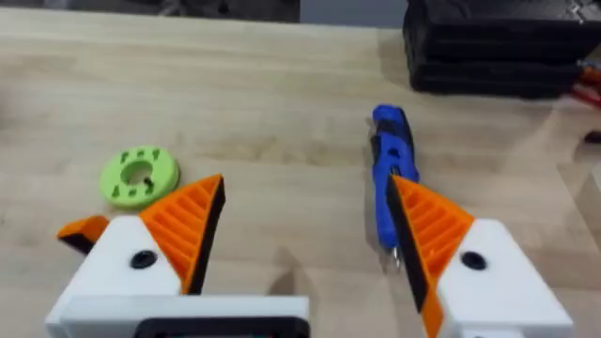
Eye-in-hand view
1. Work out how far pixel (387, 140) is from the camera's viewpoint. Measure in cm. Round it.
43 centimetres
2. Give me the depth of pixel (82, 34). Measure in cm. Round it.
60 centimetres
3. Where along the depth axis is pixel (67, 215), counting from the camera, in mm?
407 millimetres
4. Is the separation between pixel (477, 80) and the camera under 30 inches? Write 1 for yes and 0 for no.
1
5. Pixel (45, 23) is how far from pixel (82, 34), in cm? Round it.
8 centimetres
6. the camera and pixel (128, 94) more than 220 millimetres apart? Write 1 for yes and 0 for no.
1
